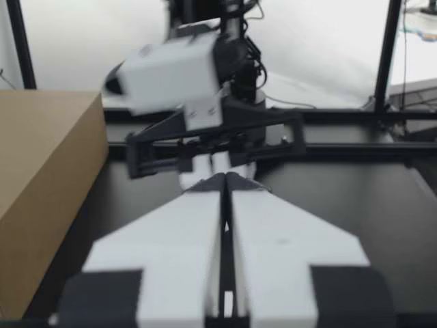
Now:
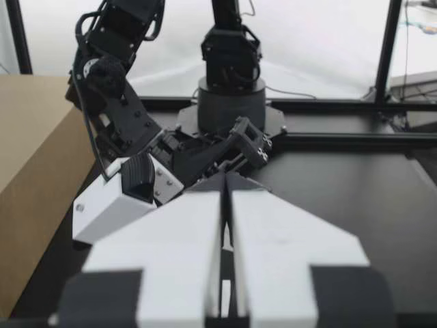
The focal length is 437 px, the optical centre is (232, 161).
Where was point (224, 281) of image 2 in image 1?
[226, 293]
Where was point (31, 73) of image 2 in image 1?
[35, 88]
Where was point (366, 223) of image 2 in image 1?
[366, 233]
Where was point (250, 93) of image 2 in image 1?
[253, 104]
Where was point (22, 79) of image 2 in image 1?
[29, 94]
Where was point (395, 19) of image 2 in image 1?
[392, 29]
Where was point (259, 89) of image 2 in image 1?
[260, 100]
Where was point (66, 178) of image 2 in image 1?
[71, 191]
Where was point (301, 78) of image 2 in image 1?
[301, 88]
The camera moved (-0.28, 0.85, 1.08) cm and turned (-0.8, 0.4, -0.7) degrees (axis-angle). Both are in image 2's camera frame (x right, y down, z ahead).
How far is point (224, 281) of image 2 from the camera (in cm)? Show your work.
In image 1: (226, 293)
Lens distortion: small
Corrected for the turn = (226, 293) rotated by (0.8, -0.4, 0.7) degrees = (221, 286)
Parallax in y = 286 − 281 = 5 px, too small to triangulate
Depth by eye ≈ 48.6 cm
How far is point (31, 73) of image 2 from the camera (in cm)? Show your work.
In image 1: (35, 88)
Lens distortion: small
Corrected for the turn = (35, 88) rotated by (0.8, -0.4, 0.7) degrees = (32, 79)
Parallax in y = 79 − 73 = 6 px, too small to triangulate
Depth by eye ≈ 87.7 cm
